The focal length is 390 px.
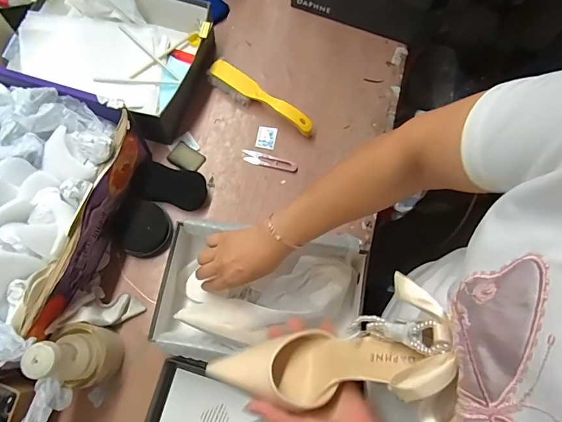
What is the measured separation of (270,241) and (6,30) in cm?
62.2

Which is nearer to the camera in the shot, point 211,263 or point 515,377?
point 515,377

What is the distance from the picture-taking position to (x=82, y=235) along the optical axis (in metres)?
0.55

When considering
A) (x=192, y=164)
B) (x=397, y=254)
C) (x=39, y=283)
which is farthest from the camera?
(x=397, y=254)

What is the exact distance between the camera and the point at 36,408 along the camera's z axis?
47.2 centimetres

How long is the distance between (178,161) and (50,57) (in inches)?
11.68

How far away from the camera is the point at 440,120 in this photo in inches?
14.92

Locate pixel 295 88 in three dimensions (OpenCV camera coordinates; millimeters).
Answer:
(28, -239, 763)

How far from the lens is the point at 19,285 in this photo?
0.50 m

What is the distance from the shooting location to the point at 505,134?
0.977ft

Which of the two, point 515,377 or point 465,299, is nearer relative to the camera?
point 515,377

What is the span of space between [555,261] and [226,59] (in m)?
0.67

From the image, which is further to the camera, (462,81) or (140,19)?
(462,81)

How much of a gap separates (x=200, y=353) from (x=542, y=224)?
433mm

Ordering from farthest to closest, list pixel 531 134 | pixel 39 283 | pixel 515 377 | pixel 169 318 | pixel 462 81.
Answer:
pixel 462 81, pixel 169 318, pixel 39 283, pixel 531 134, pixel 515 377

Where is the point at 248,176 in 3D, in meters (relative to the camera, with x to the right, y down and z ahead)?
(-0.062, -0.064, 0.715)

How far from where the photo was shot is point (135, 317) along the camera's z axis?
0.62 meters

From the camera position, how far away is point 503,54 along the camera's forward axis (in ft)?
3.42

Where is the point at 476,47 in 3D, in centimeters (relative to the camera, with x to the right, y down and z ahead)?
(50.2, -42.0, 102.9)

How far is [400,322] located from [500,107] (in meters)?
0.20

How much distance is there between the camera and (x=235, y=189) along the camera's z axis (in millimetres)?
704

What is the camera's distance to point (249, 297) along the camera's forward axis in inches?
24.97

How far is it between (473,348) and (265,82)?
61.6cm
